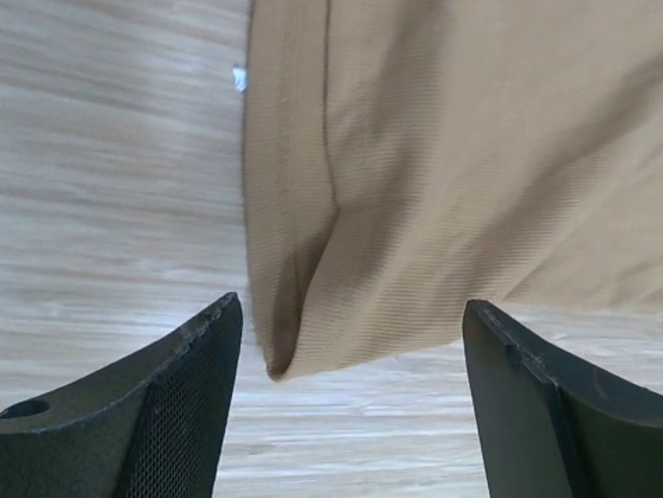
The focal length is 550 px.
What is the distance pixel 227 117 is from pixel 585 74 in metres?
0.166

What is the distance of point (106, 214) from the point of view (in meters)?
0.193

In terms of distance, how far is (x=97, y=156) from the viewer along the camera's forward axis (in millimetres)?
188

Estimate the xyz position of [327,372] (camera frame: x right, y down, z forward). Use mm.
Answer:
(-1, 53, 236)

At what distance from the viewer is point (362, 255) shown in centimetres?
22.7

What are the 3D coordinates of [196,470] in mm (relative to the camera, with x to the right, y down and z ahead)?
(-26, 43, 108)

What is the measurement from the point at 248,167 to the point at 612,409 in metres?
0.160

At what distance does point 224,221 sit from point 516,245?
136 mm

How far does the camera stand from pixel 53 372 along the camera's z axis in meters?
0.200

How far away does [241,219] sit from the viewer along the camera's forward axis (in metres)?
0.209

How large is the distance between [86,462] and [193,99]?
0.150 m

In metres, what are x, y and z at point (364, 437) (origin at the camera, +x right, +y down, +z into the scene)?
(0.016, 0.086, 0.251)

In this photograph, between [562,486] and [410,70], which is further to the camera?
[410,70]

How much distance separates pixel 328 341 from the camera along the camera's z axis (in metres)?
0.229

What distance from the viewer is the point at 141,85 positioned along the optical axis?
0.187m

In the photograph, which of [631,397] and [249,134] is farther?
[249,134]

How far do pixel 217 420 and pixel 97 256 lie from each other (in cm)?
9.7

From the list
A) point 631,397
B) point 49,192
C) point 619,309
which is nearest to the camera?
point 631,397

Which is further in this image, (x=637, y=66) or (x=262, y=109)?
(x=637, y=66)

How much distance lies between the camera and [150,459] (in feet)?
0.277

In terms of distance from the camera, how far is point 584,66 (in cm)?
24.3

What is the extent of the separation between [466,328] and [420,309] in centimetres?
10.1

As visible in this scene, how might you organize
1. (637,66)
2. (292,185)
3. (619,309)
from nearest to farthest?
(292,185)
(637,66)
(619,309)
